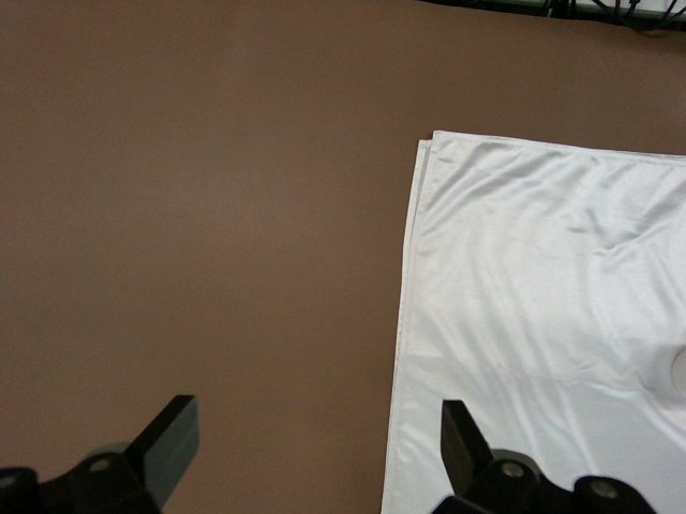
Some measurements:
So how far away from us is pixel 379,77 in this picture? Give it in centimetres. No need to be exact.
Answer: 63 centimetres
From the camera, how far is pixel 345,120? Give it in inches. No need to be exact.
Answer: 25 inches
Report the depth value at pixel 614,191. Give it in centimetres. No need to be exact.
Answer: 61 centimetres
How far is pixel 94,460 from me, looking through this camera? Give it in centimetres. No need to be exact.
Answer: 11 centimetres
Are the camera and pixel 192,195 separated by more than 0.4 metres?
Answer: yes
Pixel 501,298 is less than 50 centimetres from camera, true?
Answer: no
